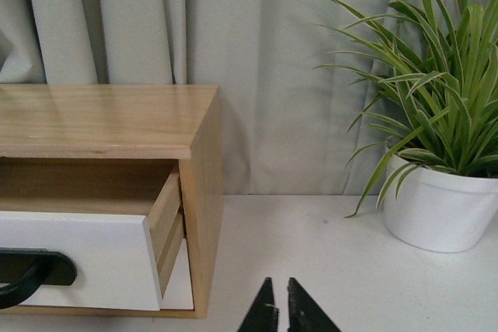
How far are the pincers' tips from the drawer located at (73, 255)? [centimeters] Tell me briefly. It measures 17.3 centimetres.
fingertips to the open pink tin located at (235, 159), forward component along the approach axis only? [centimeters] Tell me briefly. I don't see an open pink tin.
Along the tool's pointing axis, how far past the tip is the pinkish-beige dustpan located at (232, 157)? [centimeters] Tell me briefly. I don't see any pinkish-beige dustpan in this image.
